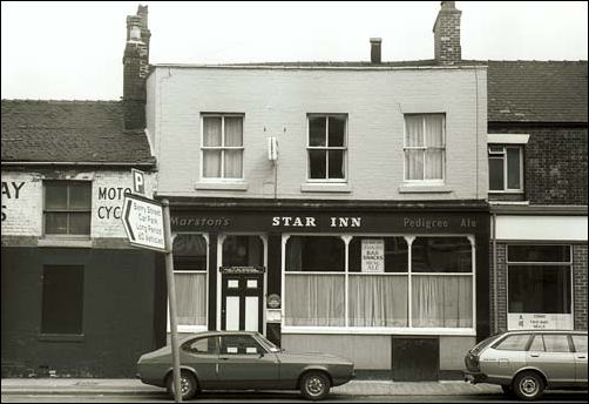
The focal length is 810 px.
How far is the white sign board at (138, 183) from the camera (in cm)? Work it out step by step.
Opposite edges: (137, 169), (140, 194)
True span ≈ 30.0 cm
Apparent span = √((140 − 137)² + (194 − 169)²) = 25 px
Distance = focal length × true span / apparent span = 810 × 30.0 / 25 = 972.0 cm
